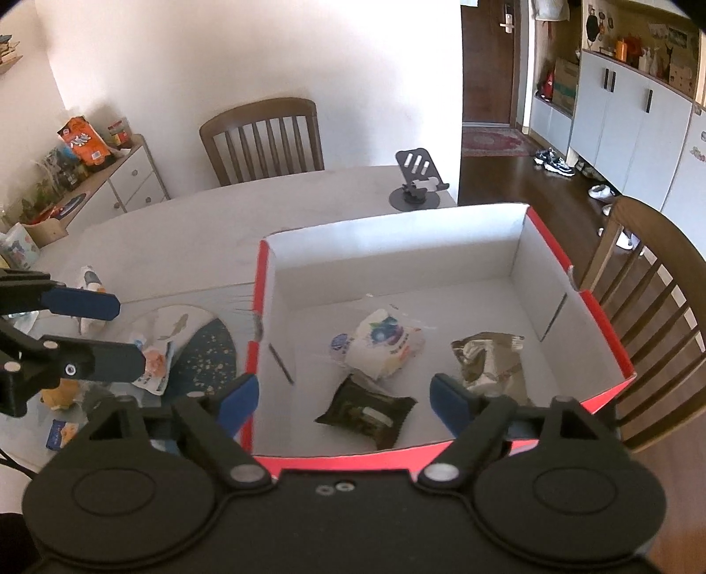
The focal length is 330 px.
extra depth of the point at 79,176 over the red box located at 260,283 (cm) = 61.4
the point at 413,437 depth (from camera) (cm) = 26.8
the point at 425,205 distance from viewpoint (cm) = 49.0
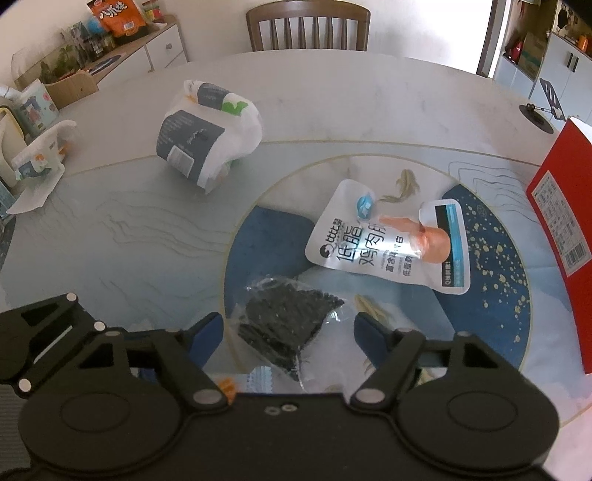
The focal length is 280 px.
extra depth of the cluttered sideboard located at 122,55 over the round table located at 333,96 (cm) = 21.0
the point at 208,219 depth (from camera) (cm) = 21.6
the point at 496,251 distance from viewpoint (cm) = 18.4
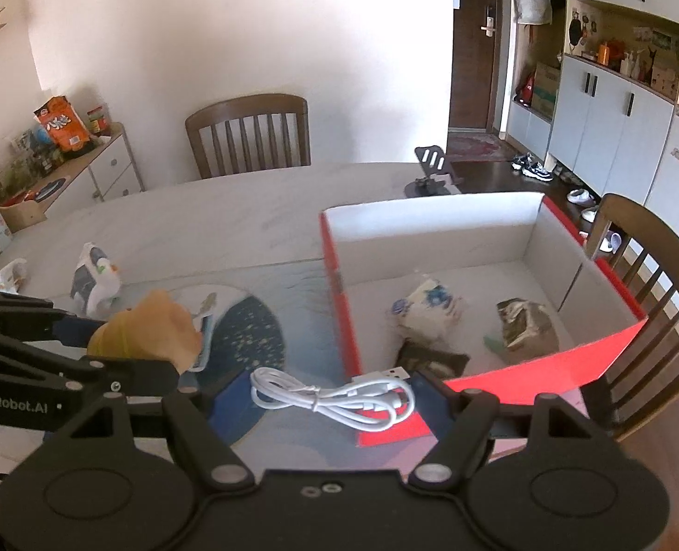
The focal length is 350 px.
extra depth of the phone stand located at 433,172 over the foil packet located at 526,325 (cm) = 22.7
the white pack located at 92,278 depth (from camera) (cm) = 38.2
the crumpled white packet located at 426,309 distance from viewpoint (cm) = 32.5
